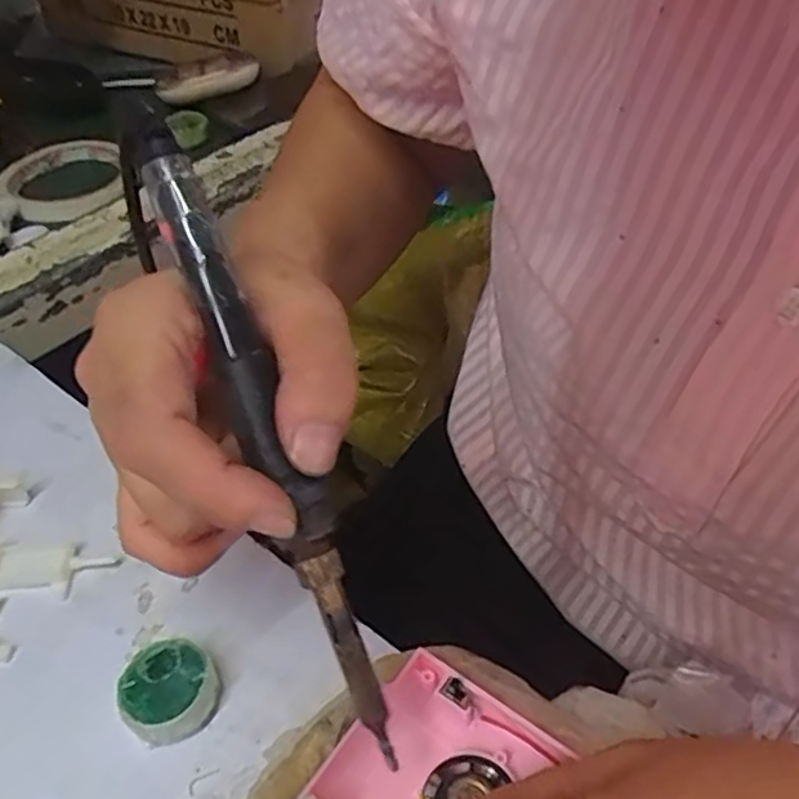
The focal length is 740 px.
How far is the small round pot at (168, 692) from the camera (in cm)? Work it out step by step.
Edge pixels: (168, 638), (168, 745)
Actual span across the view ≈ 3.8 cm
Span in the image = 745 − 638 = 107 px
Distance from the camera = focal length × actual span ÷ span in the image = 740 × 3.8 ÷ 107 = 26.3 cm
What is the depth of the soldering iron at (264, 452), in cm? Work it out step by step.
Edge pixels: (121, 125), (398, 767)
Actual span across the view ≈ 19.8 cm
Span in the image = √((398 − 121)² + (767 − 125)²) = 699 px
Distance from the camera = focal length × actual span ÷ span in the image = 740 × 19.8 ÷ 699 = 21.0 cm
